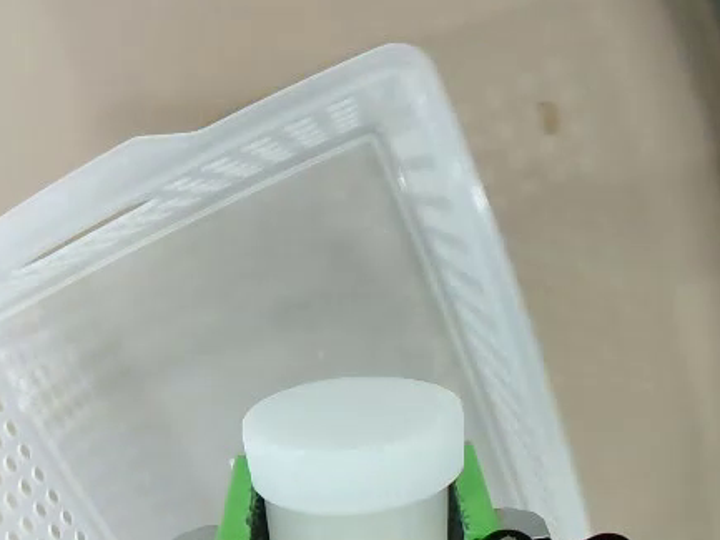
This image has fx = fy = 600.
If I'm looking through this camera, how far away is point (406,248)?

Around 219 millimeters

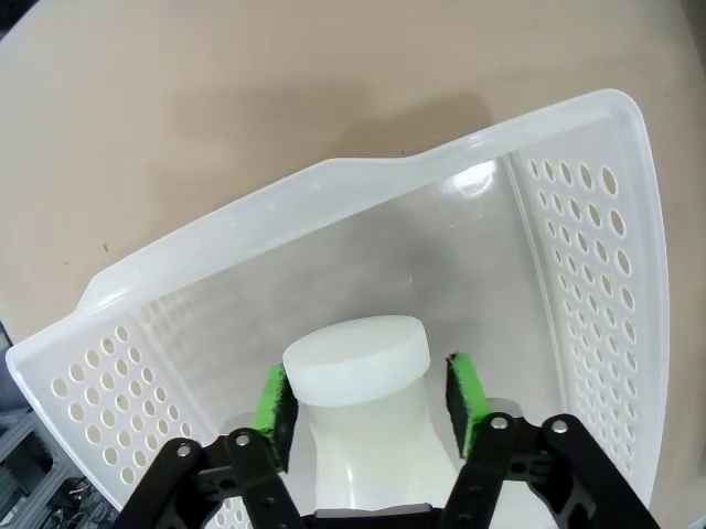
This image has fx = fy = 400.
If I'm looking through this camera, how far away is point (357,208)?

Around 84 millimeters

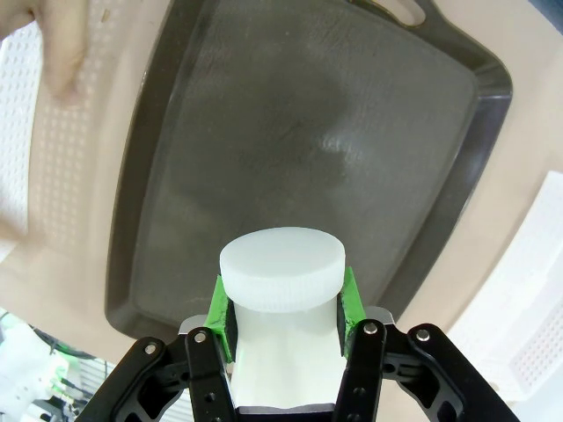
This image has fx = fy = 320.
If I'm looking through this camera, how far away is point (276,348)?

Around 123 millimeters

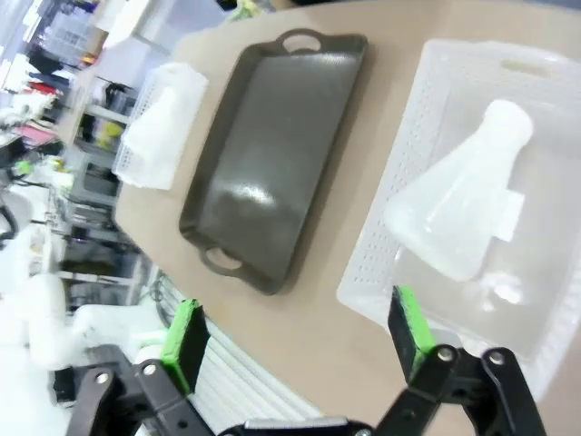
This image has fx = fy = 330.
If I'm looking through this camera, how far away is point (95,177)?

Around 2559 millimeters

